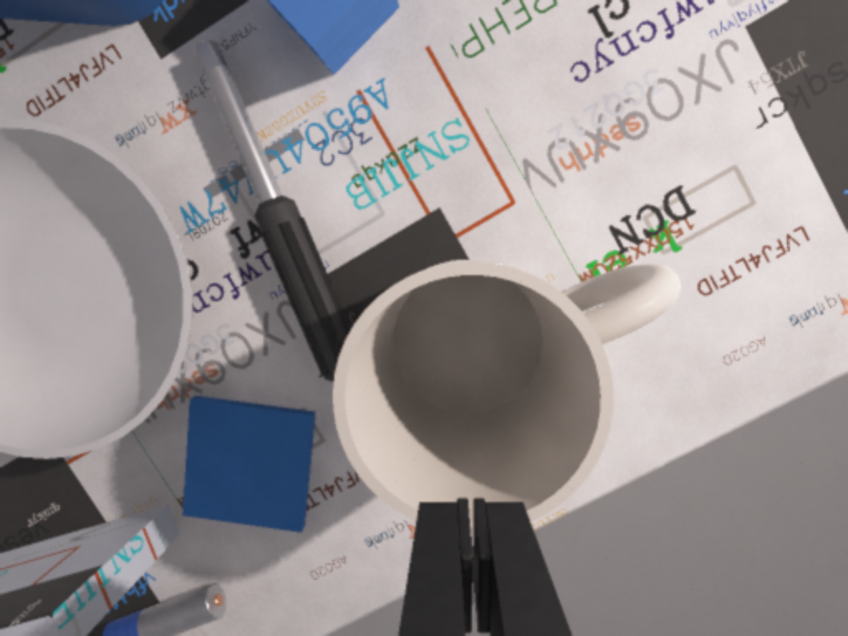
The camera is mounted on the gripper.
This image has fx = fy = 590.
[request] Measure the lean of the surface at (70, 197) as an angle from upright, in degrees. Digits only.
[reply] 69
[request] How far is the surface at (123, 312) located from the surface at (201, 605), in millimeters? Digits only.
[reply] 123
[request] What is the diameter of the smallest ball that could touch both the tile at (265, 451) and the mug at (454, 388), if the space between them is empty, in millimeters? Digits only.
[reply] 36
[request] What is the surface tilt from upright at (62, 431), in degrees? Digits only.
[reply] 34
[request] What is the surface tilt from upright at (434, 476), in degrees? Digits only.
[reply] 2
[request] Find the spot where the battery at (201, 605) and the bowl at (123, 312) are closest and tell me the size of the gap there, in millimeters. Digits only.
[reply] 76
